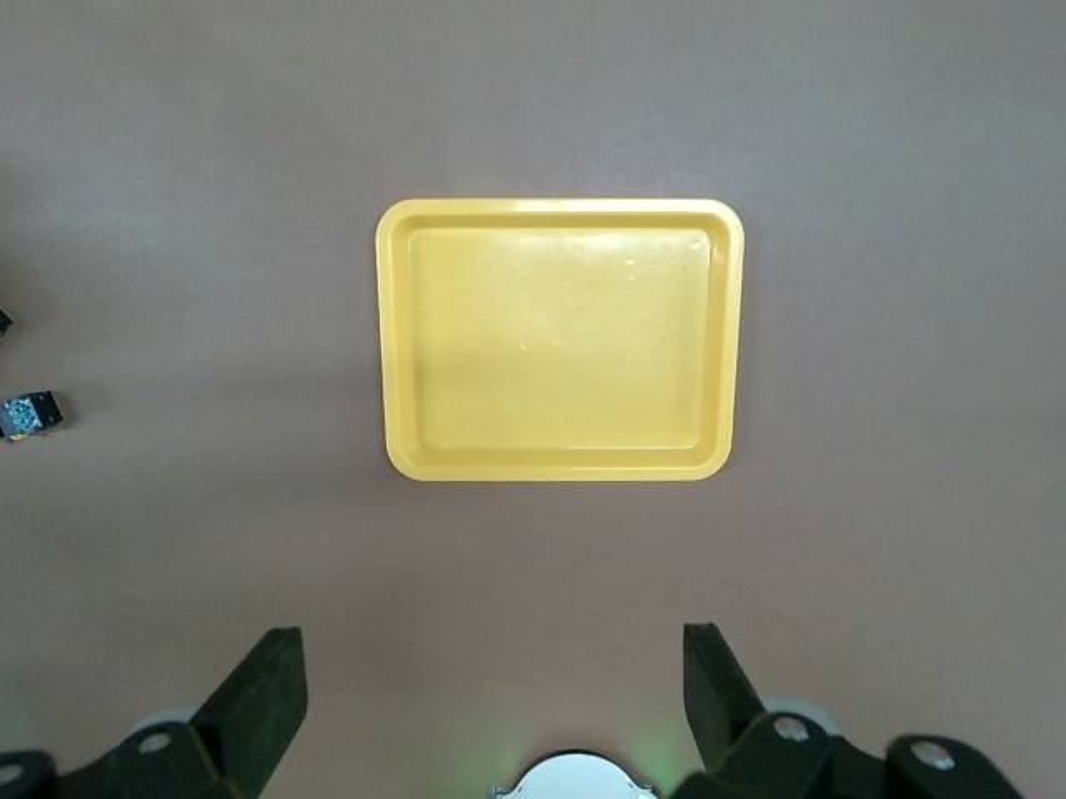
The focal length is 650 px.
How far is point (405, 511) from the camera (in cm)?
66.6
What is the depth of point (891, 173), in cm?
58.7
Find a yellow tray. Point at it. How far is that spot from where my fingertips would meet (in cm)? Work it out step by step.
Where the fingertips would meet: pixel (494, 636), depth ~ 16.4 cm
Yellow tray: pixel (560, 332), depth ~ 62.8 cm
Ahead = object depth - fingertip depth = 62.8 - 16.4 = 46.4 cm
Right of the fingertips ~ 3.3 cm
Down from the fingertips ~ -12.8 cm
Straight-line distance = sqrt(ahead**2 + right**2 + down**2) = sqrt(46.4**2 + 3.3**2 + (-12.8)**2) = 48.2 cm
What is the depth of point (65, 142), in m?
0.592
